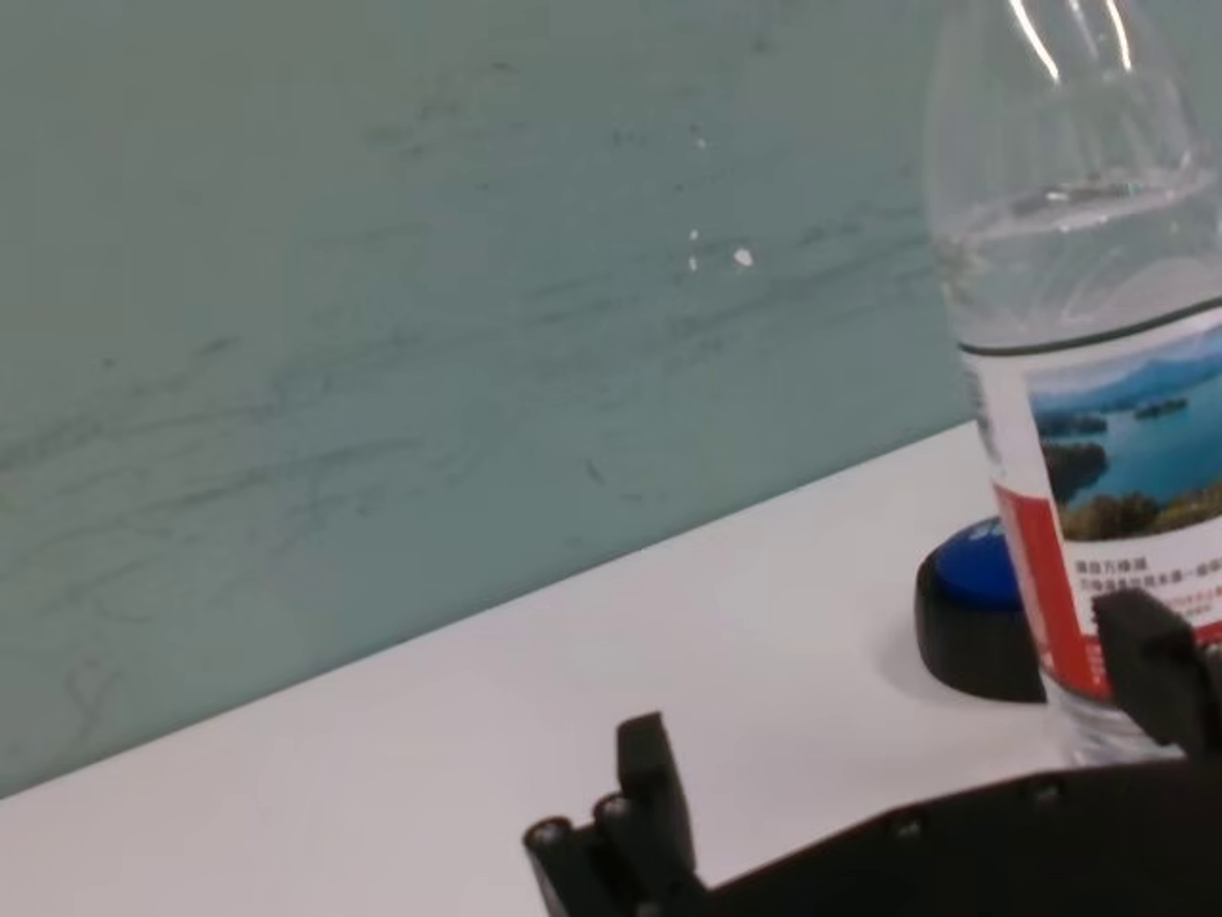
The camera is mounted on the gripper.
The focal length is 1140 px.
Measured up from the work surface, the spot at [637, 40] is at 9.2 in.
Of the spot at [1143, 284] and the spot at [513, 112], the spot at [513, 112] is higher.
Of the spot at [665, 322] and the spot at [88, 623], the spot at [665, 322] is higher.
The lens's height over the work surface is 7.7 in.
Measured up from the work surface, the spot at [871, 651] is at 0.0 in.
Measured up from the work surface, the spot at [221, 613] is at 1.8 in.
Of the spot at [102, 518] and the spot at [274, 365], the spot at [274, 365] is higher.
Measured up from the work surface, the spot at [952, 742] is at 0.0 in.
